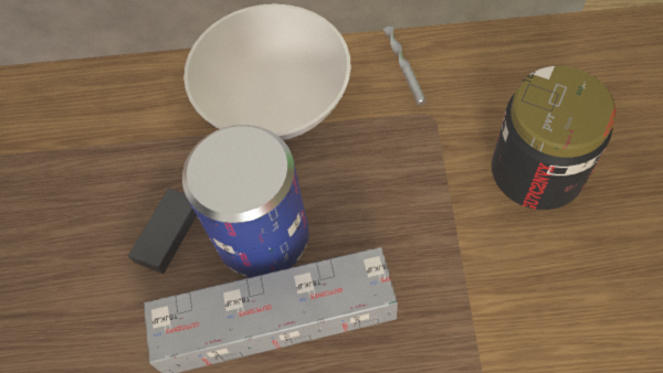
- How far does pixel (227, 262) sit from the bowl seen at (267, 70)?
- About 194 mm.
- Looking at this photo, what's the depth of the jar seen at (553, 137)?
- About 455 mm.
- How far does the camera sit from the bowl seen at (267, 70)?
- About 613 mm.
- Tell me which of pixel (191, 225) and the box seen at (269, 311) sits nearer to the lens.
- The box seen at (269, 311).
